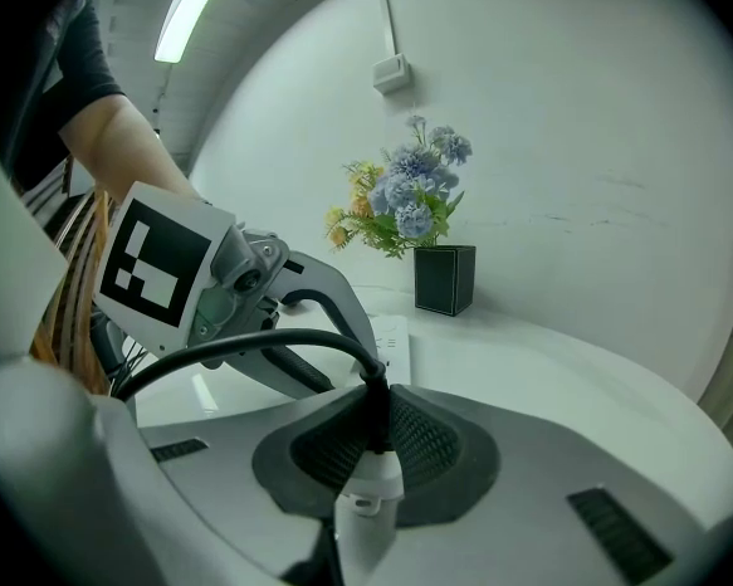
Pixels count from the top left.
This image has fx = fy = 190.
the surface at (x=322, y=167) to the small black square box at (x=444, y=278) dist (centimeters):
54.0
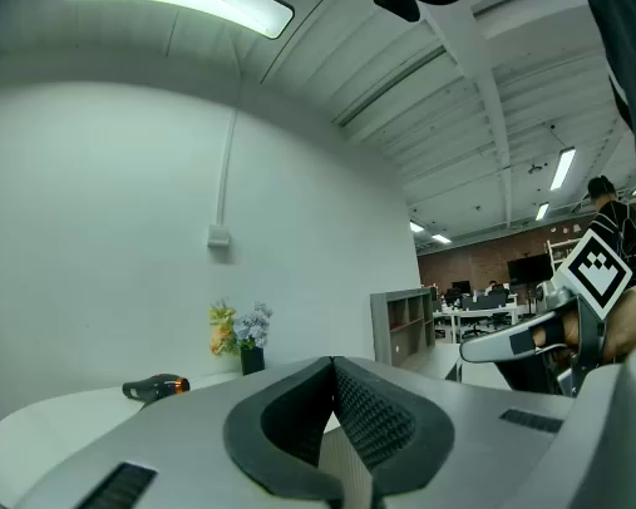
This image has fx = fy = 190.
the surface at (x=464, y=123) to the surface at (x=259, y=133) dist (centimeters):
201.3
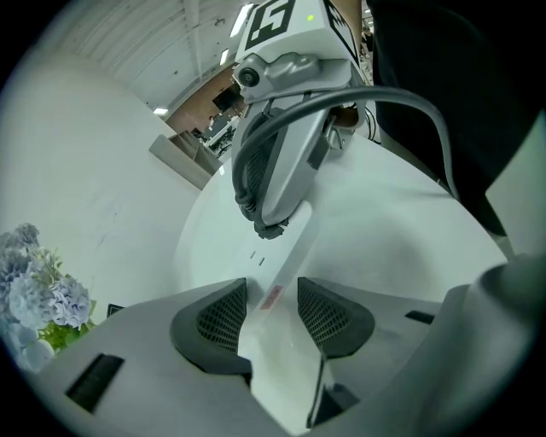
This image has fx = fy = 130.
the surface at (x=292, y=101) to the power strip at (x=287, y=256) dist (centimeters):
13.9
